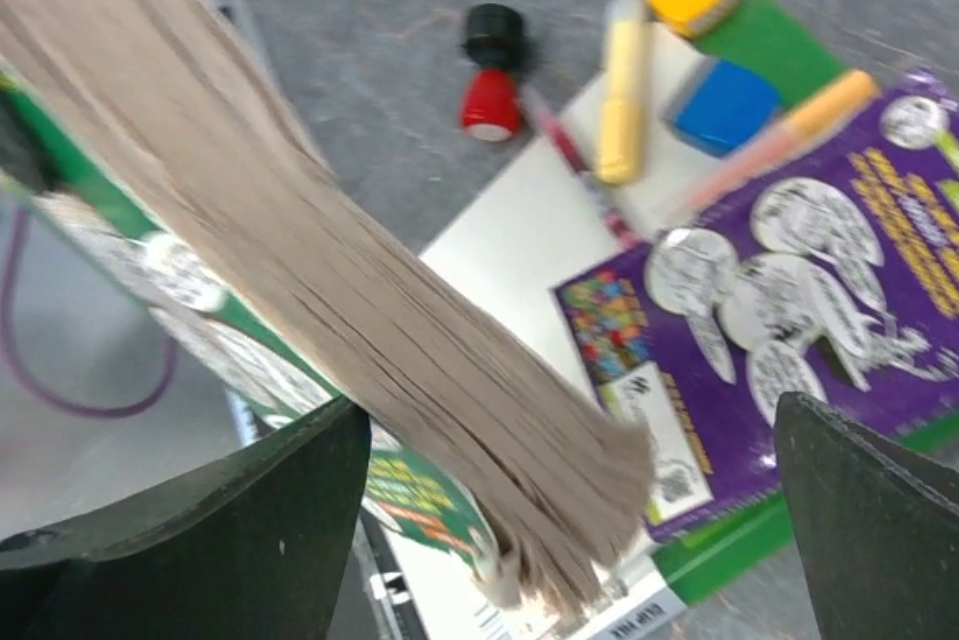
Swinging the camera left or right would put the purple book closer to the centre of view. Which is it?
Right

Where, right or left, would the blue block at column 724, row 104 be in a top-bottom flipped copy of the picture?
Right

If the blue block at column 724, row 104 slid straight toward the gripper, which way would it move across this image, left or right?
Left

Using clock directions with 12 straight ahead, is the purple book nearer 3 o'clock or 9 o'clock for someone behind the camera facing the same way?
3 o'clock

